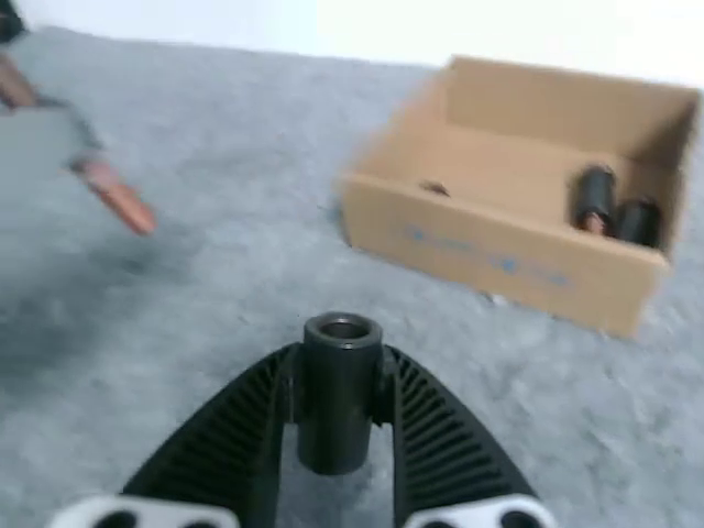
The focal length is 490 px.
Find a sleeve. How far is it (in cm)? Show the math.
Location: (336, 402)
Endpoints: (319, 473), (347, 312)
Apparent size = √((347 - 319)² + (473 - 312)²) = 163 px
True size ≈ 4.2 cm
Distance = focal length · true size / apparent size = 490 · 4.2 / 163 = 12.6 cm
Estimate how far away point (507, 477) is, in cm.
8.4
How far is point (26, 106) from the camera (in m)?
0.13
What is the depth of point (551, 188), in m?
0.31
